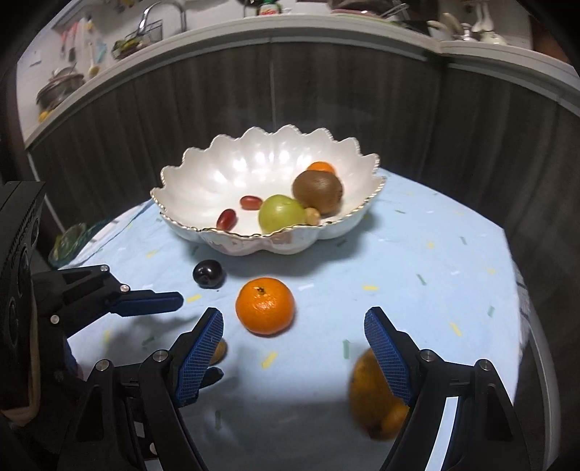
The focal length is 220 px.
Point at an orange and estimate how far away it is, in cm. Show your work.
Location: (264, 304)
Edges: (236, 314), (294, 299)
Apparent span = √((294 - 236)² + (314 - 299)²) = 60 px
Real span ≈ 4.6 cm
Distance from the camera = focal length · real span / apparent span = 220 · 4.6 / 60 = 16.9 cm
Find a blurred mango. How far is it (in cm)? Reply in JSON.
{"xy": [370, 399], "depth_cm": 10.5}
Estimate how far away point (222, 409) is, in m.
0.126
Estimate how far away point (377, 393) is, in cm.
10.5
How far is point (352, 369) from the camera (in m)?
0.148
